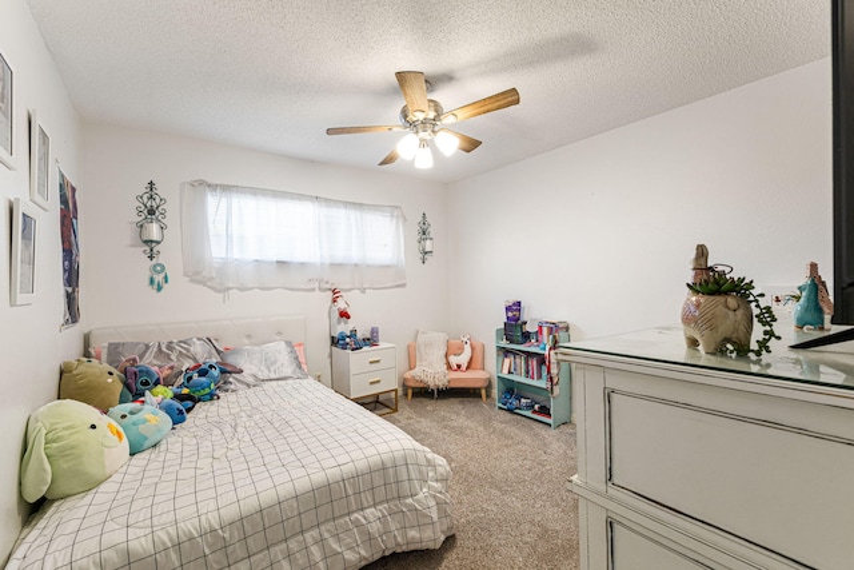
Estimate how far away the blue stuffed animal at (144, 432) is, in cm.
179.2
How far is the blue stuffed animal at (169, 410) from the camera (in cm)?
205.3
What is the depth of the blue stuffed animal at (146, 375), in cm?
229.8
